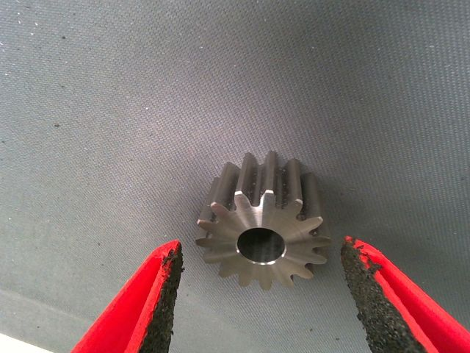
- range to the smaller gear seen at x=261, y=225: 0.081 m
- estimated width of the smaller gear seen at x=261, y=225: 0.036 m
